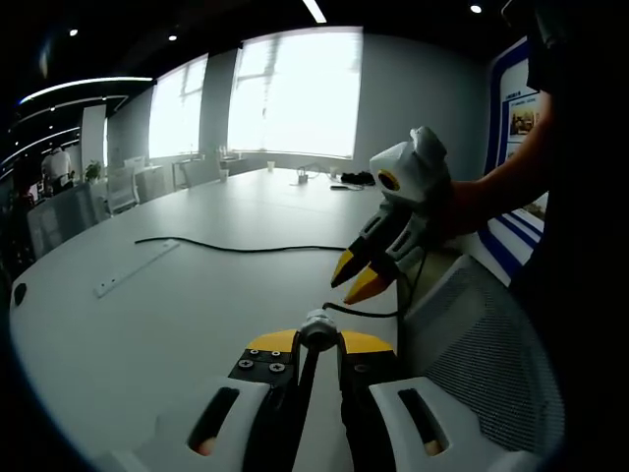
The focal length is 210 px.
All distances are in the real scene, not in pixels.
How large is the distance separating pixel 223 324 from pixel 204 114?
363.5 cm

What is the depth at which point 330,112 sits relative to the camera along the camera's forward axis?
215.2 centimetres

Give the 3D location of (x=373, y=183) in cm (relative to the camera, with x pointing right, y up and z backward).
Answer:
(44.4, 44.8, -160.8)

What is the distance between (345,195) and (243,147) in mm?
2257

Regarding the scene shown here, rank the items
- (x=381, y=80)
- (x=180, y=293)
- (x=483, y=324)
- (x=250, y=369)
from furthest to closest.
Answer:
(x=381, y=80)
(x=180, y=293)
(x=483, y=324)
(x=250, y=369)

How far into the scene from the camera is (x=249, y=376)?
2.60 inches

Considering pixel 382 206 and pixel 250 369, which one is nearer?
pixel 250 369

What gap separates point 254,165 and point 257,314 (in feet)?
8.915

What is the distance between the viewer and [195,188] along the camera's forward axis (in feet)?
3.632

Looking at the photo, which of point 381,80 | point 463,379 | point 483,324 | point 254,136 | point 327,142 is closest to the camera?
point 463,379

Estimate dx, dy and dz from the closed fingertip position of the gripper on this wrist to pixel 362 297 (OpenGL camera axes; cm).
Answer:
(4.3, -0.6, -10.2)

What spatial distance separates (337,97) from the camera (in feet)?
6.726

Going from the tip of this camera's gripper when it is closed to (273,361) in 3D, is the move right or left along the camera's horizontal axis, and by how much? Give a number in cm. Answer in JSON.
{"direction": "left", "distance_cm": 2.3}

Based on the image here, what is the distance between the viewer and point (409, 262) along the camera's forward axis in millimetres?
202

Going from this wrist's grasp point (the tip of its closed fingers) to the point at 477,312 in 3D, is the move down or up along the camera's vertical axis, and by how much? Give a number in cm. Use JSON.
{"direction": "down", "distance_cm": 3.5}

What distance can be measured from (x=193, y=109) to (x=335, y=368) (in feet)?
13.366

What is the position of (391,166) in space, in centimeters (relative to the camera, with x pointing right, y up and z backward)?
(7.1, 7.0, -18.7)

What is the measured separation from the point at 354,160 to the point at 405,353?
2.231 meters

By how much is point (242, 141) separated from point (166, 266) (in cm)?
282.1

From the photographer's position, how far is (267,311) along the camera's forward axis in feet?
1.091

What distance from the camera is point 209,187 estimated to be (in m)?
1.136

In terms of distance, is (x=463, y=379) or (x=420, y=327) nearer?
(x=463, y=379)

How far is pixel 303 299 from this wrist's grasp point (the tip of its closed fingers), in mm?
263

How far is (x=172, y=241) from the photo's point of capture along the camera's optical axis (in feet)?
1.651

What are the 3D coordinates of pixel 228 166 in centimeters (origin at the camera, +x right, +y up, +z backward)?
(-121.5, 96.5, -248.9)

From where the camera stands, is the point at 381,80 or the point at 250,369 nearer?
the point at 250,369

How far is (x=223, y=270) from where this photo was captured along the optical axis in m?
0.418
